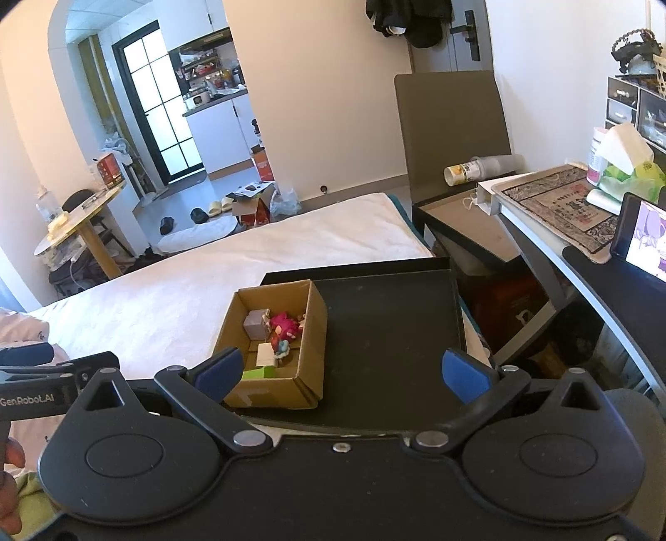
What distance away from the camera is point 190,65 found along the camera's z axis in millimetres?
2270

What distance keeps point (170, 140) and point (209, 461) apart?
3607 millimetres

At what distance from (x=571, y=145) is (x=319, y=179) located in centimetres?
139.4

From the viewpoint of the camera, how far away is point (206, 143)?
249.2cm

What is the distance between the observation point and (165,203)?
2633 mm

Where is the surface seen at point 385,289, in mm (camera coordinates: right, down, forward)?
(83, 28, 602)

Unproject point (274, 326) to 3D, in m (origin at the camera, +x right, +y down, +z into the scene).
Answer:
(-0.122, 0.092, 0.547)

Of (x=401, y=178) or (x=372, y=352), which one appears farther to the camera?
(x=401, y=178)

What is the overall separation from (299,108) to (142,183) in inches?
91.32

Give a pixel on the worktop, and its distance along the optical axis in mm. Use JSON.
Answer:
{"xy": [602, 285], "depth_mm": 227}

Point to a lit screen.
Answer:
(647,237)

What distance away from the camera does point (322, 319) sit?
0.52 meters

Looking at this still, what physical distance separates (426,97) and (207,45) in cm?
257.8

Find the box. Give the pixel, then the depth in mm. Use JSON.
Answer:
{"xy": [310, 333], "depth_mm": 458}

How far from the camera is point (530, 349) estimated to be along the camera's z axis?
2.340 feet

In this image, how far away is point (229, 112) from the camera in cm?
235.9

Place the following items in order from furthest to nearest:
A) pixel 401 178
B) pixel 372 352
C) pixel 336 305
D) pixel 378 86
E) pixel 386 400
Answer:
pixel 401 178 → pixel 378 86 → pixel 336 305 → pixel 372 352 → pixel 386 400

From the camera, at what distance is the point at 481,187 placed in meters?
0.41

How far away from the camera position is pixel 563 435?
0.05 meters

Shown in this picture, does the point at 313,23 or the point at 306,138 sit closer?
the point at 313,23
